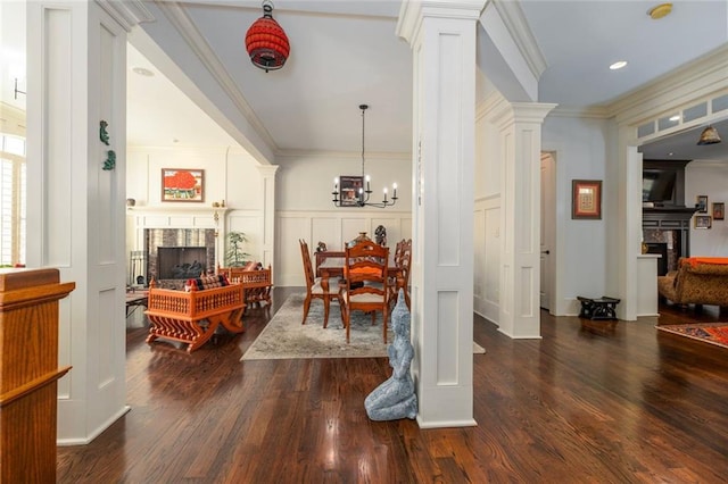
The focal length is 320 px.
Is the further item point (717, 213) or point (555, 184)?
point (717, 213)

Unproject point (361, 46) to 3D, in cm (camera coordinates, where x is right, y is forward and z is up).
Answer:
(-3, 296, 181)

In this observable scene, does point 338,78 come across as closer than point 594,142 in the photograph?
Yes

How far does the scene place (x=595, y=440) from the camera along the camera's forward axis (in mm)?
1717

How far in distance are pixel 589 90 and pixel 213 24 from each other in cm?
422

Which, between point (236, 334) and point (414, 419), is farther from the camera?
point (236, 334)

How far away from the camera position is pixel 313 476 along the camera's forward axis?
56.8 inches

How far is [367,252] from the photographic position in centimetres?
304

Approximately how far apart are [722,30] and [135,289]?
728cm

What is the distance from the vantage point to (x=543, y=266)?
4.82 metres

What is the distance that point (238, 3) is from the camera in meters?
2.32

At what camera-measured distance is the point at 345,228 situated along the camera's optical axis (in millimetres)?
7047

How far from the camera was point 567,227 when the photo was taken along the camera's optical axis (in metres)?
4.46

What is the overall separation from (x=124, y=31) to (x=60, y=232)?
129 cm

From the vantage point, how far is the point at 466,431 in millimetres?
1799

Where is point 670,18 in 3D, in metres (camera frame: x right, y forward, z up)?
(2.55, 2.66, 1.86)

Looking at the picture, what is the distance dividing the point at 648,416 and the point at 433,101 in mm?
2298

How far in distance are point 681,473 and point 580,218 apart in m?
3.66

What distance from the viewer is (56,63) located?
1.66m

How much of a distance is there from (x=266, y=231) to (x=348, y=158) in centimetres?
236

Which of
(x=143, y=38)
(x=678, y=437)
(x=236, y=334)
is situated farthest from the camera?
(x=236, y=334)

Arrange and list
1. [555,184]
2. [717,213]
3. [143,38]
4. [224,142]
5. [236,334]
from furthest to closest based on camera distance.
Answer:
[717,213] > [224,142] > [555,184] > [236,334] > [143,38]

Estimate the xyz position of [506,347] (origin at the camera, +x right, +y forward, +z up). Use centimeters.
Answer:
(142, 319, -105)
